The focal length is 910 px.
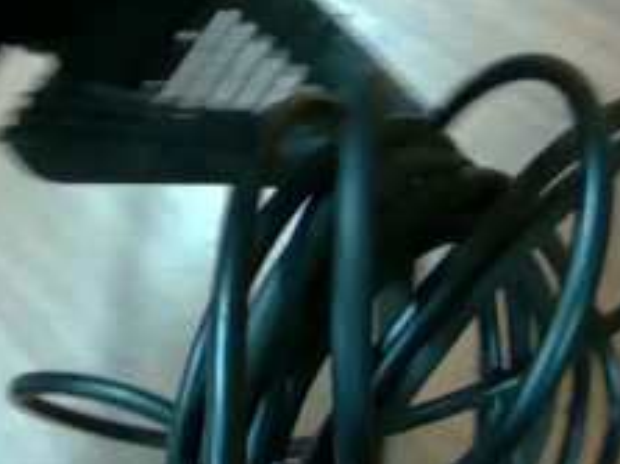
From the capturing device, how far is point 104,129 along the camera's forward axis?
0.162 m

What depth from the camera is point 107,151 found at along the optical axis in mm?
162

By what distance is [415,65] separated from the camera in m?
0.334

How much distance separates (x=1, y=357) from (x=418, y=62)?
19.3 cm

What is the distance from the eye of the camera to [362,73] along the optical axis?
166 mm

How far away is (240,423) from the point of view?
0.297 ft

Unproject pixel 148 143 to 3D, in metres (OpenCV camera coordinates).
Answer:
(-0.029, -0.016, 0.161)

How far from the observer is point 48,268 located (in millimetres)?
349

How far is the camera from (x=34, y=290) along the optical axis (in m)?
0.347

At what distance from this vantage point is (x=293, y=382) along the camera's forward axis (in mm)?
98

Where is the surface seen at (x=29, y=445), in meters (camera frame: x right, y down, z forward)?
(-0.102, 0.077, 0.324)

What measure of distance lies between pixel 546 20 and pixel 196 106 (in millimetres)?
201

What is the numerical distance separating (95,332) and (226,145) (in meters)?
0.191

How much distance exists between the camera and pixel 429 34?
1.107 ft

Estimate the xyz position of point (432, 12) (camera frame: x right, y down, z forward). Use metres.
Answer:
(0.046, -0.083, 0.340)

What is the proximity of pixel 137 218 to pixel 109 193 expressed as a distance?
0.059 ft
